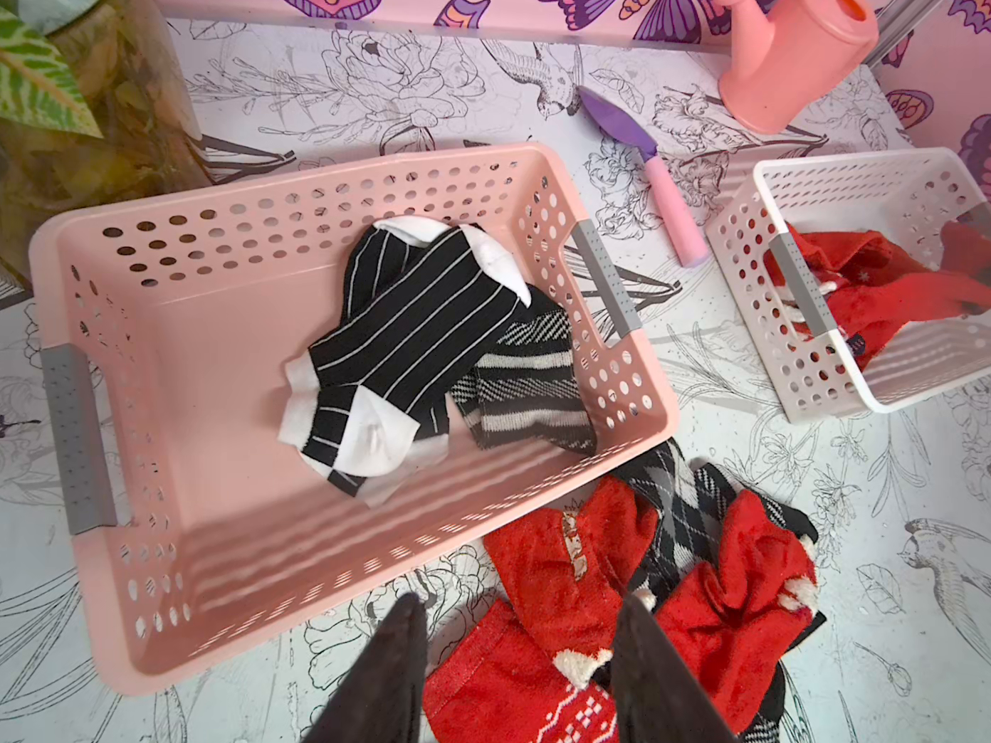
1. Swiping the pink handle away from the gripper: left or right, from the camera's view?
right
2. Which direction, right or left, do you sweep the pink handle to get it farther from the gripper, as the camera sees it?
right
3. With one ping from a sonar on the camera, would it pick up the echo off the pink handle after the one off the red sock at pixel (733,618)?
yes
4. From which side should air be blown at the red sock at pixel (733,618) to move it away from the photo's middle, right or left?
left
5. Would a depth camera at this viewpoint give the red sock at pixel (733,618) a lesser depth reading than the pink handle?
yes
